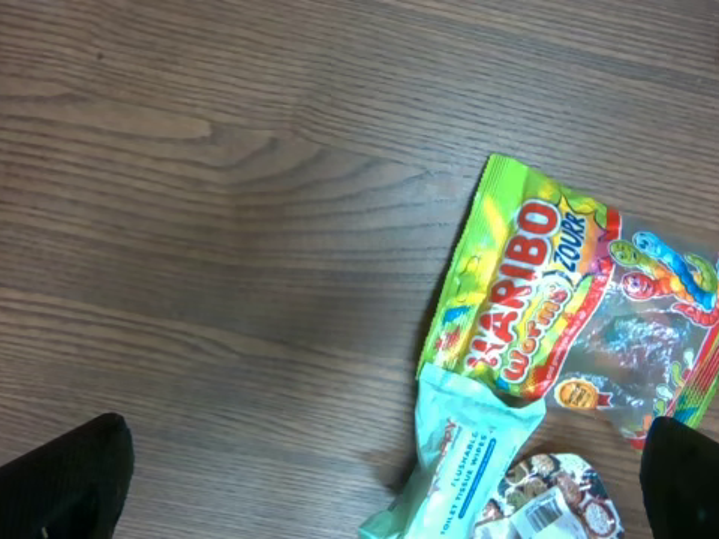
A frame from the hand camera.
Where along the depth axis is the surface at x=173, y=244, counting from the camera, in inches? 11.9in or so.
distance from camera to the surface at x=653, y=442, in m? Looks like 0.084m.
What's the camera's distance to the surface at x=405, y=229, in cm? About 30.2cm from the camera.
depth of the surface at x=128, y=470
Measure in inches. Close to 3.9in.
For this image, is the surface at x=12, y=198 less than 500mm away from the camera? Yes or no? Yes
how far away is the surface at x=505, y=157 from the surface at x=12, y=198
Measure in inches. Just about 11.7in.
